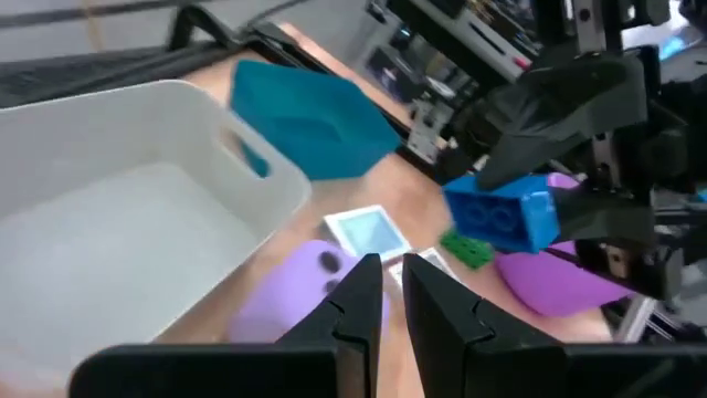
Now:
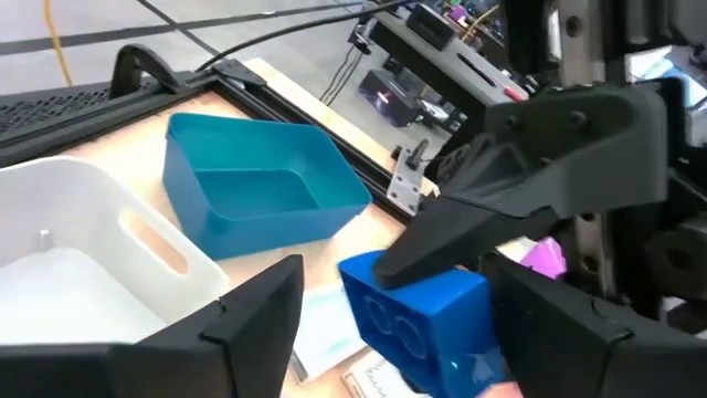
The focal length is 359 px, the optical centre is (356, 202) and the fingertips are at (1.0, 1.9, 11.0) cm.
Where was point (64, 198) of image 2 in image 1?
[171, 117]
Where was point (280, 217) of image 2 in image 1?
[327, 147]
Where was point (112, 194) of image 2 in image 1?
[210, 112]
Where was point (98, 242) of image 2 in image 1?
[191, 158]
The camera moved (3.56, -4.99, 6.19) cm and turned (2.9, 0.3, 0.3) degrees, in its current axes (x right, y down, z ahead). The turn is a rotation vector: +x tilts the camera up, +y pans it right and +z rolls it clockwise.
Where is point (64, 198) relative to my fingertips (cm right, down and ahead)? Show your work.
Match in image 1: (171, 117)
Lens distortion: small
Corrected for the turn = (171, 117) rotated by (-2.9, -0.3, -0.3) degrees = (170, 137)
Shift in x = 170 - 64 = 106 px
Pixels from centre = 170 - 356 = -186 px
Depth = (focal length * move right - pixels from centre * move ahead) / shift = (359 * 3.56 - (-186) * 6.19) / 106 = (1278.04 - (-1151.34)) / 106 = 2429.38 / 106 = 22.9 cm
Right of the camera ~ -18.9 cm
Down from the camera ~ -0.3 cm
From the fingertips = (right, down, depth) - fingertips = (-18.9, -0.3, 22.9) - (1.0, 1.9, 11.0) = (-19.9, -2.2, 11.9) cm
Is that point where the fingertips would close? no
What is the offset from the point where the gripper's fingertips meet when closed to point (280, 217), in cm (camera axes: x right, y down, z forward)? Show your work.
Match in image 1: (327, 147)
Lens distortion: small
Corrected for the turn = (327, 147) rotated by (-2.9, -0.3, -0.3) degrees = (325, 166)
Shift in y = 166 - 217 = -51 px
Pixels from centre = 166 - 202 = -36 px
Depth = (focal length * move down - pixels from centre * move ahead) / shift = (359 * (-4.99) - (-36) * 6.19) / (-51) = (-1791.41 - (-222.84)) / (-51) = -1568.57 / (-51) = 30.8 cm
Right of the camera = (x - centre x) * depth / focal length = (280 - 356) * 30.8 / 359 = -6.5 cm
Down from the camera = (y - centre y) * depth / focal length = (217 - 202) * 30.8 / 359 = 1.3 cm
From the fingertips = (right, down, depth) - fingertips = (-6.5, 1.3, 30.8) - (1.0, 1.9, 11.0) = (-7.5, -0.6, 19.8) cm
Is that point where the fingertips would close? no
